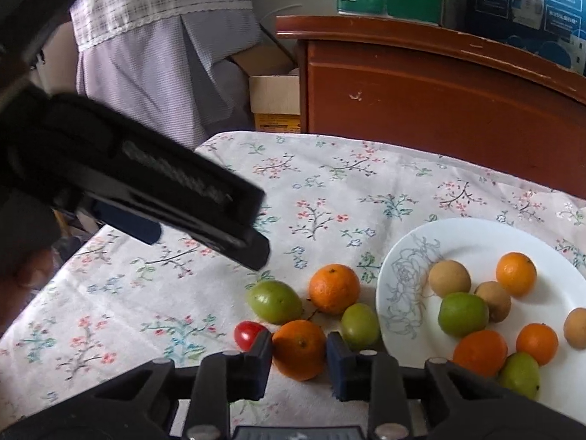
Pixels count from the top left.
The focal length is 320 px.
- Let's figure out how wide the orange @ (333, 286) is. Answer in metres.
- The orange @ (333, 286): about 0.033 m.
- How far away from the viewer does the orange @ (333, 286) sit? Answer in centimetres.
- It's 19.7 cm away.
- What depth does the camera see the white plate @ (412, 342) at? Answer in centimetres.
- That's 17.7 cm.
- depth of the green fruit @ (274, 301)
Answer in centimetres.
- 19.2 cm from the camera.
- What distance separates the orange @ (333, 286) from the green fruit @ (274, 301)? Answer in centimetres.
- Close to 3.8 cm.
